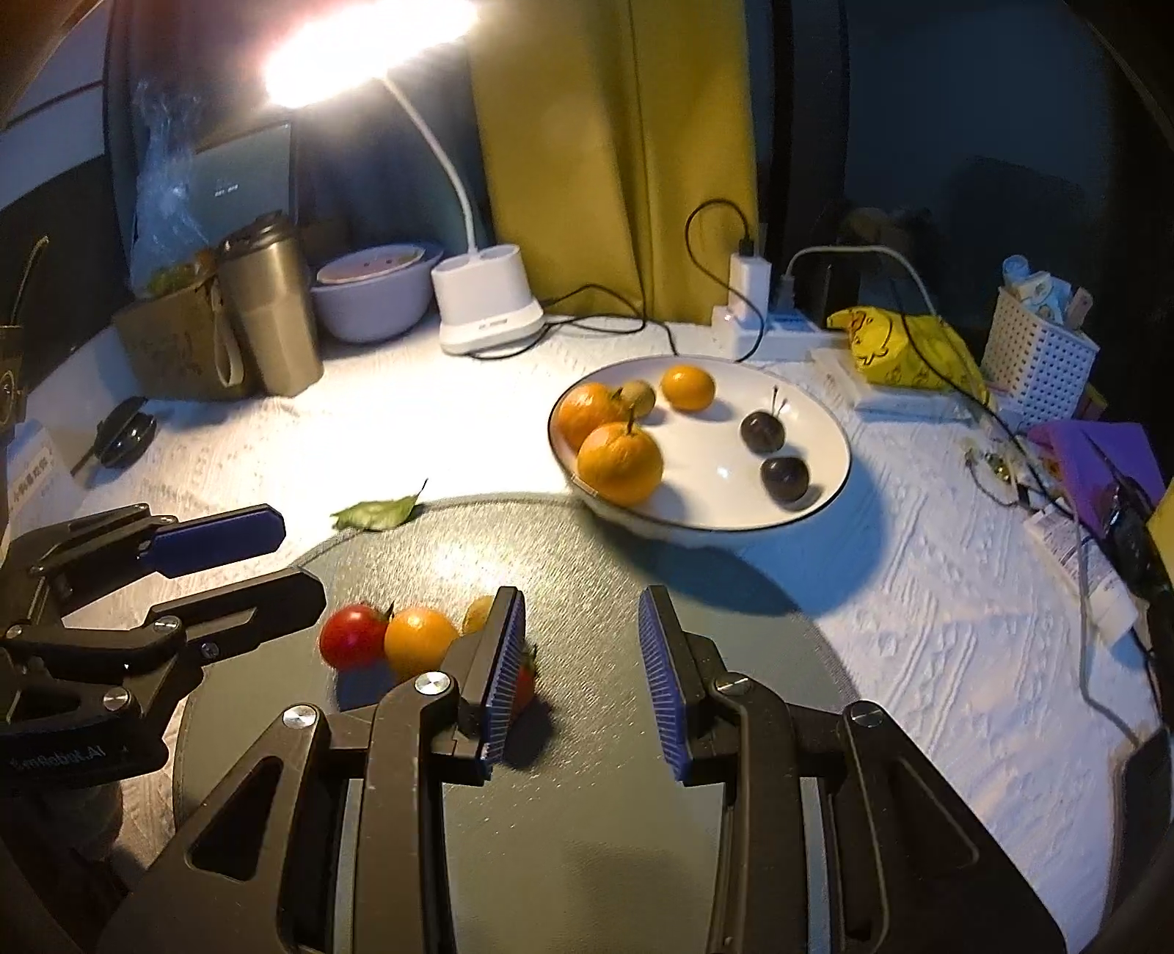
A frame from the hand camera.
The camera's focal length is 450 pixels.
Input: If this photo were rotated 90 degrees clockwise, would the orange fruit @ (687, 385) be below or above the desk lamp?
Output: below
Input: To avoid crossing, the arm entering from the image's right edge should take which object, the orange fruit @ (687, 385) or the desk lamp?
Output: the orange fruit
